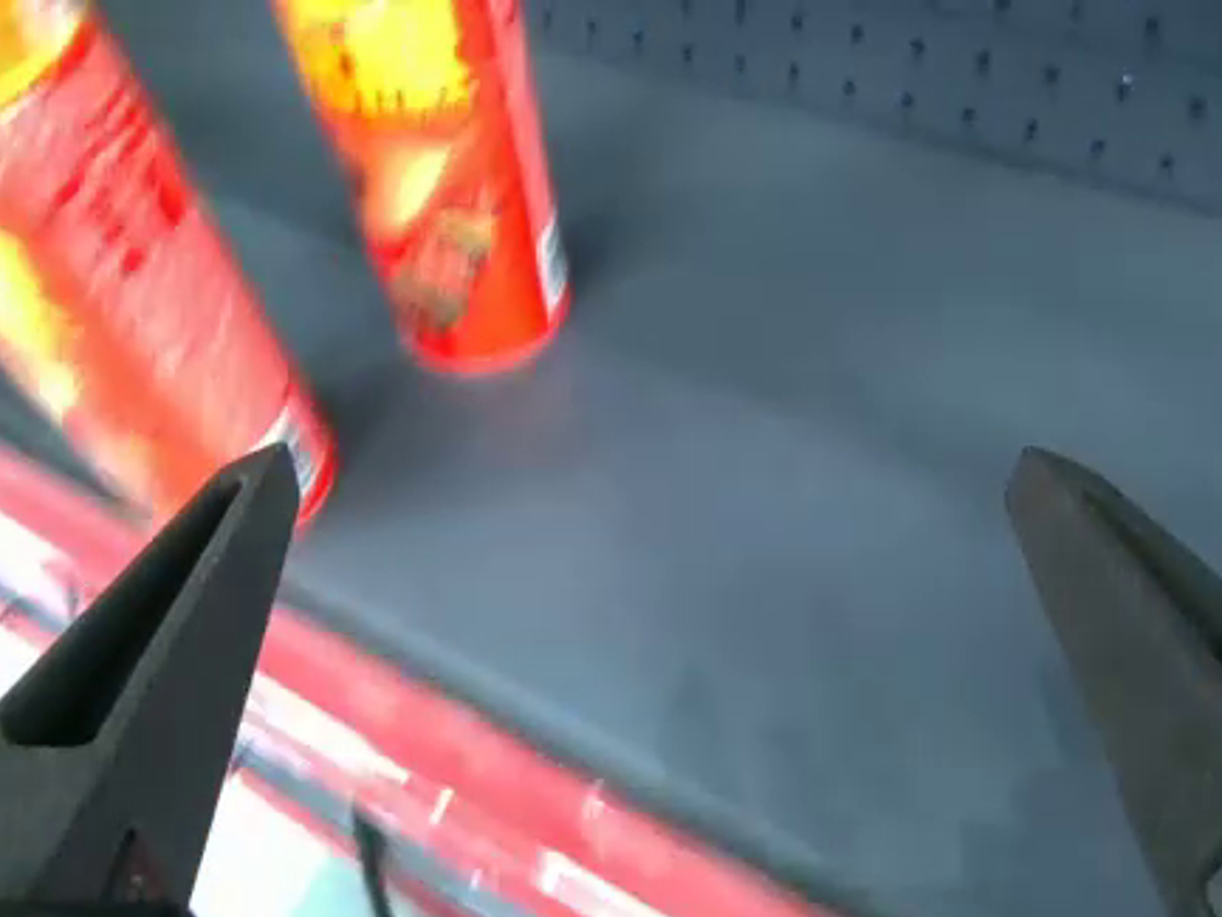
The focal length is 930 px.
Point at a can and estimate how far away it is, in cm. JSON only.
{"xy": [416, 66], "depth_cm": 23.6}
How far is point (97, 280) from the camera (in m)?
0.191
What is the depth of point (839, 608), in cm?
26.4
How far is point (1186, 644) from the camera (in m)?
0.085
